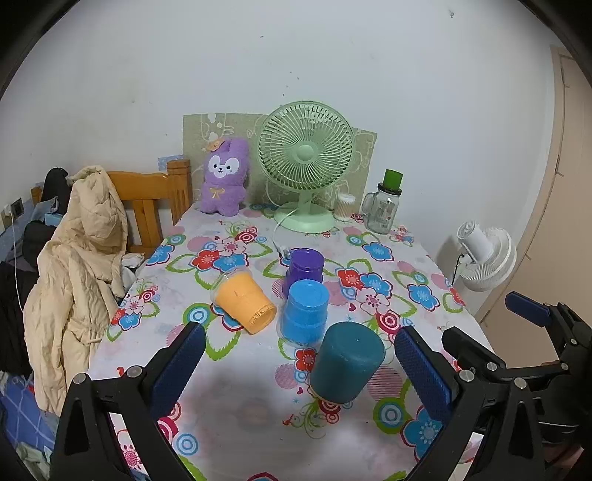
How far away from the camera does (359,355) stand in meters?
0.189

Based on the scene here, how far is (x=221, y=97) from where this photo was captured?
512 mm

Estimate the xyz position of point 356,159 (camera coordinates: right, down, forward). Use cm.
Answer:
(18.2, -31.0, 65.3)

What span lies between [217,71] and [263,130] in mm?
312

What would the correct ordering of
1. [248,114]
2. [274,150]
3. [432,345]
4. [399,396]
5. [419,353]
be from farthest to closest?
[248,114] > [274,150] > [432,345] > [399,396] > [419,353]

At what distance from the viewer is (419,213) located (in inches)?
30.38

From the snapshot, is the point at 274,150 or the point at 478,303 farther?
the point at 478,303

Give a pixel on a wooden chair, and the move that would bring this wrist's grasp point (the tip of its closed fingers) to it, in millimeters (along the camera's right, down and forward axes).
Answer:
[145,187], offset (-494, -265, 462)

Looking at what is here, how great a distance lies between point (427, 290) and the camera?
0.449 metres

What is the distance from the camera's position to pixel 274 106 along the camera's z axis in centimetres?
54.5

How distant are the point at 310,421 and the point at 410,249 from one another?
531 millimetres

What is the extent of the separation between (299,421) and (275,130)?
0.506 meters

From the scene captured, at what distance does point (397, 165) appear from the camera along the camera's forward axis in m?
0.666

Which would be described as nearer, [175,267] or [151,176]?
[175,267]

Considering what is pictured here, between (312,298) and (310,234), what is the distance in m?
0.317

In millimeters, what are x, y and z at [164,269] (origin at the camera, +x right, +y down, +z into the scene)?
(-268, 23, 400)

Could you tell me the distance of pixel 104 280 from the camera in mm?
439

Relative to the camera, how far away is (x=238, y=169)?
1.881 ft
